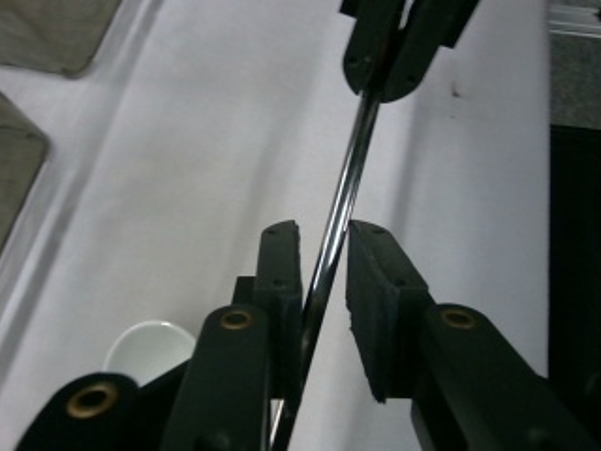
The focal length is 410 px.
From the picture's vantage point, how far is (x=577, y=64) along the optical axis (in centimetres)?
95.6

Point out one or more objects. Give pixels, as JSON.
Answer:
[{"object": "thin metal rod", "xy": [342, 200]}]

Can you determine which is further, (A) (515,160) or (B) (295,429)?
(A) (515,160)

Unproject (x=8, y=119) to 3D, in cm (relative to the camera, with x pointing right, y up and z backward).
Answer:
(-12.6, 4.6, -17.1)

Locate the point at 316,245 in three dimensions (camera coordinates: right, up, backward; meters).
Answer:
(0.007, -0.009, -0.181)

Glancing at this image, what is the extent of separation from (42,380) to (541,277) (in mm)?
213

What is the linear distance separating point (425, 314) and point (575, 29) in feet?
4.07

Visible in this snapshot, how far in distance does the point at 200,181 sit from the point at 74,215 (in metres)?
0.06

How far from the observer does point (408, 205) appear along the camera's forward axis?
187 millimetres

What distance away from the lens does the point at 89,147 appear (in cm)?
20.2

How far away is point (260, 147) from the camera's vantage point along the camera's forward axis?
0.20 m

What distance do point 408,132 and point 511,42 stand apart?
81 mm

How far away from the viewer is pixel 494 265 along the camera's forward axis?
17.7cm

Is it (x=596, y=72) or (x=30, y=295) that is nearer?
(x=30, y=295)

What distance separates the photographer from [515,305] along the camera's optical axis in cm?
17.1

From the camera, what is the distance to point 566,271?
23.6 centimetres

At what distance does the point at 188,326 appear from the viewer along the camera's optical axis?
170 millimetres
